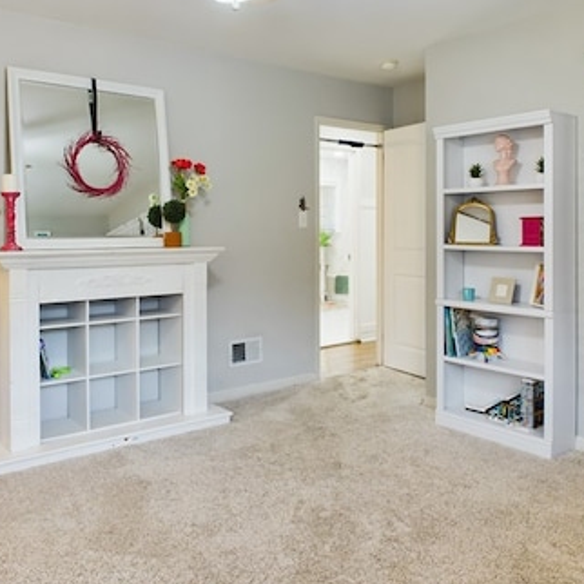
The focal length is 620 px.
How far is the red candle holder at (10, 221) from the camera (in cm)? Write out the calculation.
Edge pixels: (9, 192), (11, 251)
True size ≈ 30.4 cm
Size in the image = sqrt((11 - 9)^2 + (251 - 192)^2) = 59 px
Distance from the camera = focal length * true size / size in the image = 620 * 30.4 / 59 = 319.5 cm
